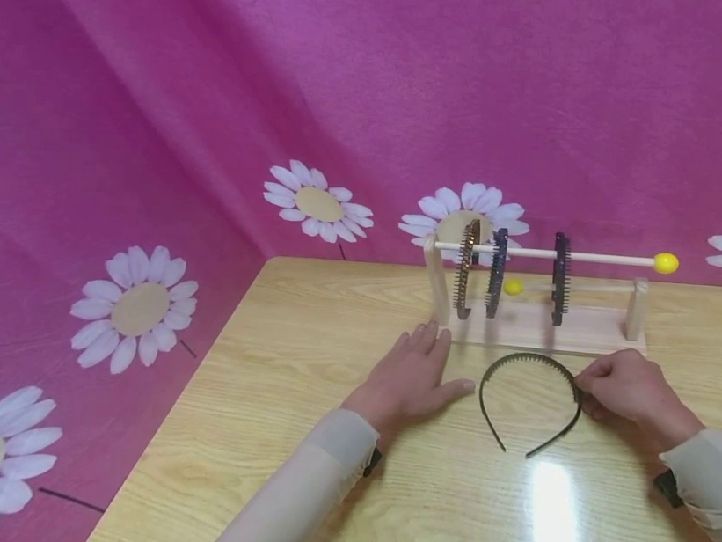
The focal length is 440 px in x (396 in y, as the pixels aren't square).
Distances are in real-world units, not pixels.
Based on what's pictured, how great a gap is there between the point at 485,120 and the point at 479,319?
0.31m

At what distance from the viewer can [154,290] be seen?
605 mm

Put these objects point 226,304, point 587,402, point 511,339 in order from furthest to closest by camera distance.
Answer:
1. point 226,304
2. point 511,339
3. point 587,402

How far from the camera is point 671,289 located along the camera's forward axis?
1.902ft

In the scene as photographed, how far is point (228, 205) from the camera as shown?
71.7 cm

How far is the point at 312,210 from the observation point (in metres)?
0.70

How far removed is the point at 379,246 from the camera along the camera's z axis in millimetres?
726

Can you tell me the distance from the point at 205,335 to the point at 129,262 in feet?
0.71

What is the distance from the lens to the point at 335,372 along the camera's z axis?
0.65 meters

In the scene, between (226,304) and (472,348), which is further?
(226,304)

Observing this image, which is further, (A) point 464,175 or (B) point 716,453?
(A) point 464,175

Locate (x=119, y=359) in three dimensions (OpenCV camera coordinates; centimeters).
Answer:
(-29.5, 12.0, 57.4)

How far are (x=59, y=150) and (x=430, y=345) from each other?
1.587 ft

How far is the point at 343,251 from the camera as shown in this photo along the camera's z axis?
0.78m

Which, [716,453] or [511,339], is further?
[511,339]

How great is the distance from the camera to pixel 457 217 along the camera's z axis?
611 mm

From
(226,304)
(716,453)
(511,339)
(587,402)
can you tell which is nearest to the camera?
(716,453)

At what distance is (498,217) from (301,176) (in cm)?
28.9

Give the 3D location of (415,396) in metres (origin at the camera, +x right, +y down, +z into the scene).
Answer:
(0.063, 0.158, 0.506)

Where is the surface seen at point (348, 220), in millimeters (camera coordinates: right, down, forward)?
(-19, -89, 694)

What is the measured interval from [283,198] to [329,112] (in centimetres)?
23.9

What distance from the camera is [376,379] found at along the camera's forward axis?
514 mm

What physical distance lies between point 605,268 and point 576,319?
0.10m
